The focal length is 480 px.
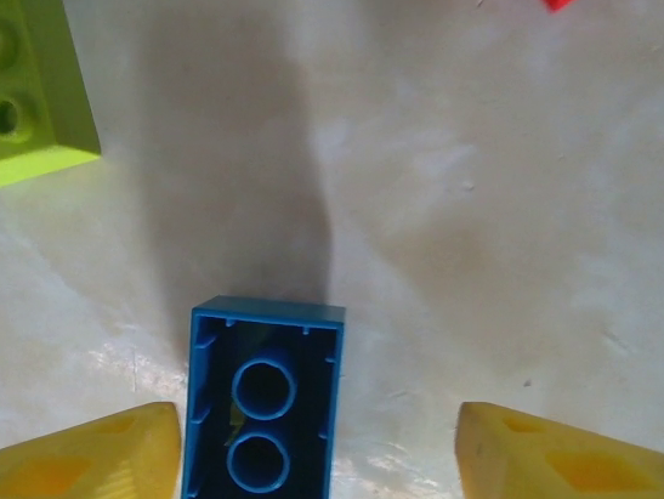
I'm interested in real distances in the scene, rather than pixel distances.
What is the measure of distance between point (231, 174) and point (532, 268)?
0.255 ft

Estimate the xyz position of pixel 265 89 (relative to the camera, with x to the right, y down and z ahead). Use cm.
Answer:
(-1.7, -4.0, 11.8)

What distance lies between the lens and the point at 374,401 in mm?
121

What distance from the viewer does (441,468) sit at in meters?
0.120

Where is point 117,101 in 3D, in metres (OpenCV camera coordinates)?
(-0.055, -0.038, 0.120)

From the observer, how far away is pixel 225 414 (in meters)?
0.116

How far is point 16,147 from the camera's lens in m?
0.102

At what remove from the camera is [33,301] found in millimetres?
123

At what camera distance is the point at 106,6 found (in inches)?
4.66

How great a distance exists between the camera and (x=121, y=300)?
122 millimetres

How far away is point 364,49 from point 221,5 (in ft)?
0.123

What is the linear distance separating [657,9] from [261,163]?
10.0 cm

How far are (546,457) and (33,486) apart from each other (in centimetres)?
7.6

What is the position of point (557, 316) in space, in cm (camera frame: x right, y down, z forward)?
(5.5, 1.6, 11.8)

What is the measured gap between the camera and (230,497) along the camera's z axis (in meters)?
0.107

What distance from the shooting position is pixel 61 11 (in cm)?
11.7

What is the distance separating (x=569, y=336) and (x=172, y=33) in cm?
12.4

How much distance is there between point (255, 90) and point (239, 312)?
0.056 meters
